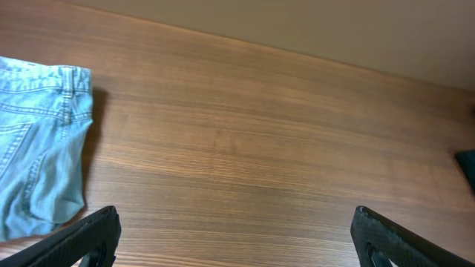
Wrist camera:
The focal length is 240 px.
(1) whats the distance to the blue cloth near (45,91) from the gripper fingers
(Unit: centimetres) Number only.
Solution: 40.5
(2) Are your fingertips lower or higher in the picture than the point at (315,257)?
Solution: higher
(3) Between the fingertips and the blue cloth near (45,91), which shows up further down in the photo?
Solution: the fingertips
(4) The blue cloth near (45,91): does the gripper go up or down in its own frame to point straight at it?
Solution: down
